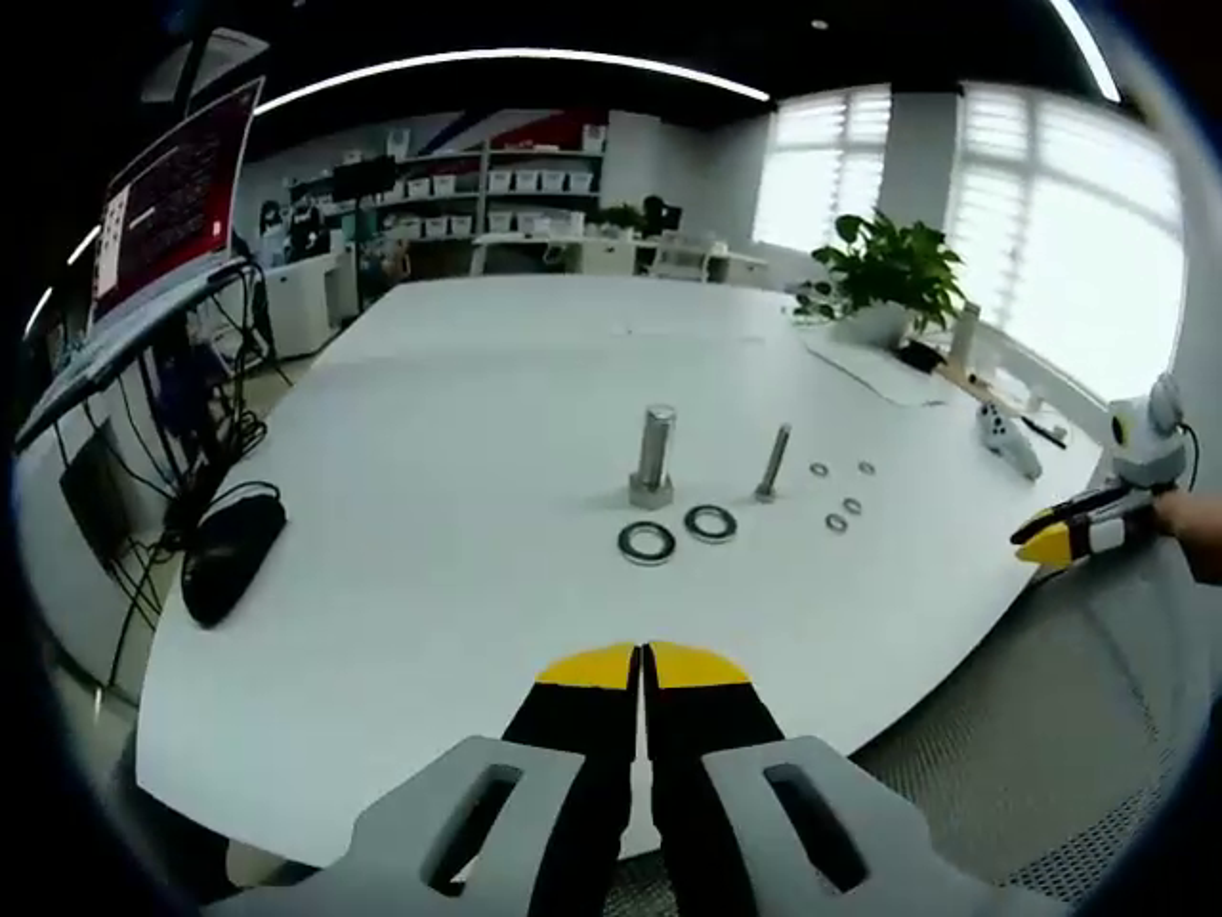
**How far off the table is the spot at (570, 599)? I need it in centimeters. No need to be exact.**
0

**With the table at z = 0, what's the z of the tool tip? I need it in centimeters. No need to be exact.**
7

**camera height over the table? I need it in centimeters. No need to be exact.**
18

